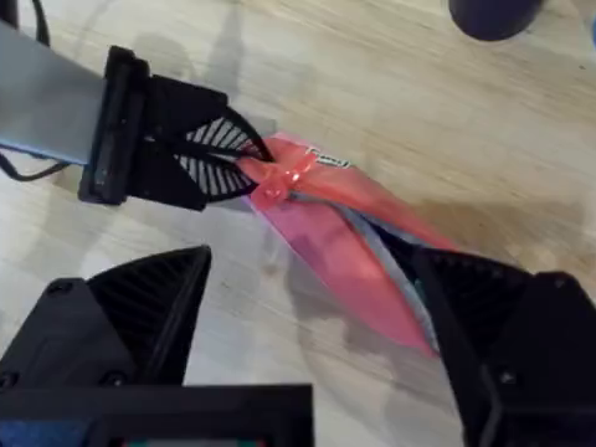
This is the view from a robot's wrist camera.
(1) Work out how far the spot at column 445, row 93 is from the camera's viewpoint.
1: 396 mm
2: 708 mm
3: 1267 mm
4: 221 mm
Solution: 1
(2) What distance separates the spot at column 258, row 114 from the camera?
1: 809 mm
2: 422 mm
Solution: 2
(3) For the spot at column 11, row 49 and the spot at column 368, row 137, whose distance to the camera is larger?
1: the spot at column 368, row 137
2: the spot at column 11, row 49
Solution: 1
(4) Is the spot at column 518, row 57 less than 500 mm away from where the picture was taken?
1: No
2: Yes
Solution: 2
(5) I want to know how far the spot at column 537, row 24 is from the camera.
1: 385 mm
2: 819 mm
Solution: 1
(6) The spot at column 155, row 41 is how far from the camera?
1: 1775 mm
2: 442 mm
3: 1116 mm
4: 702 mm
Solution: 2
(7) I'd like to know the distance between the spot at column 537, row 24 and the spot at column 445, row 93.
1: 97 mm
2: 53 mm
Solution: 1
